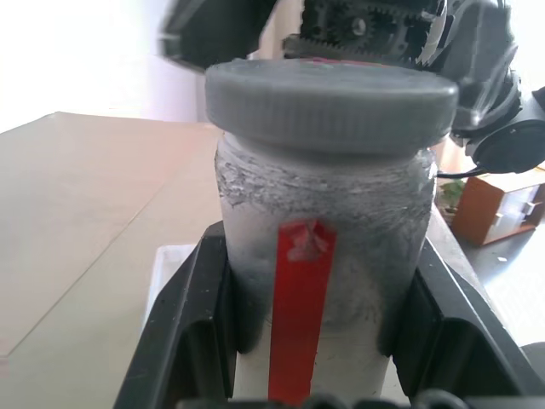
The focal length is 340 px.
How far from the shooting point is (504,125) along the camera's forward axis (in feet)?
0.883

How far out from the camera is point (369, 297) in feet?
0.207

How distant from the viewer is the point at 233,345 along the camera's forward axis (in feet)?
0.237

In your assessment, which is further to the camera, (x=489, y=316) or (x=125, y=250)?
(x=125, y=250)

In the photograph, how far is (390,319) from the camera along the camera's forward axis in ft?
0.226

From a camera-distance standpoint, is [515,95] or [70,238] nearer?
[515,95]

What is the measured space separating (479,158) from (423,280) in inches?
10.78

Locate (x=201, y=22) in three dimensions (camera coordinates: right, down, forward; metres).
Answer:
(-0.017, -0.043, 0.078)

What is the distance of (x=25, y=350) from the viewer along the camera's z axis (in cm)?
24.8

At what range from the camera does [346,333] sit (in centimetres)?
6.6

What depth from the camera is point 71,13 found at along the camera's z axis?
836 millimetres

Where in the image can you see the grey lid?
[328, 94]

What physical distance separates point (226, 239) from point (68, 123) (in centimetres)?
85.2

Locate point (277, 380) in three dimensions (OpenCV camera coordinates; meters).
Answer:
(0.001, 0.038, 0.072)

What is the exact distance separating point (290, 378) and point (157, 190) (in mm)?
447

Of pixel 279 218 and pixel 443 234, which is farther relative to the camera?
pixel 443 234

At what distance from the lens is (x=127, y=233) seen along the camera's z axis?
1.265 ft
